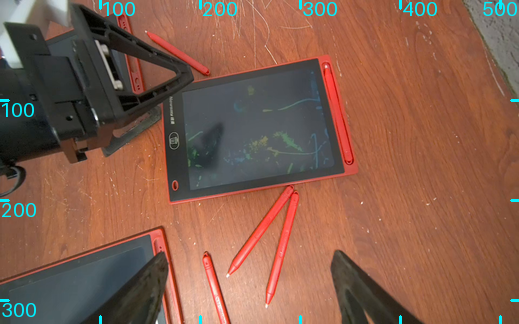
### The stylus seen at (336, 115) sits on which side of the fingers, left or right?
Confirmed: right.

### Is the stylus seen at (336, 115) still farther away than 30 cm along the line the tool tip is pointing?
No.

